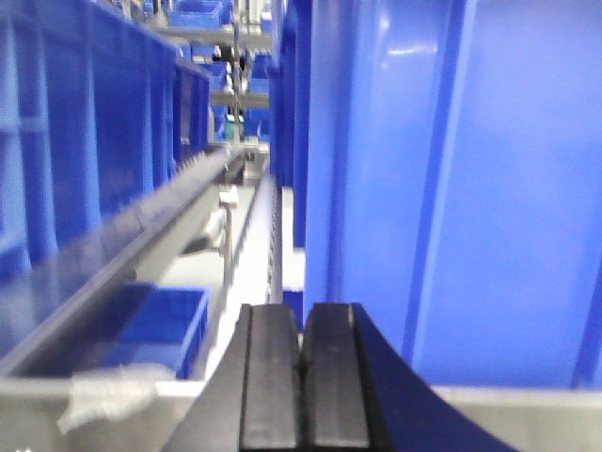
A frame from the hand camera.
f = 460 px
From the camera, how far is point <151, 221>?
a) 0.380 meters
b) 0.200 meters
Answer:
a) 0.380 meters
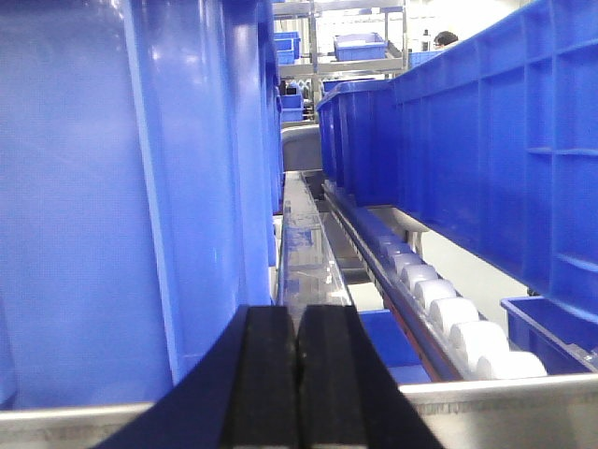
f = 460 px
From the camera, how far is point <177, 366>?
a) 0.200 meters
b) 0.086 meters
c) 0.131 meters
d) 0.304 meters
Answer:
a) 0.200 meters
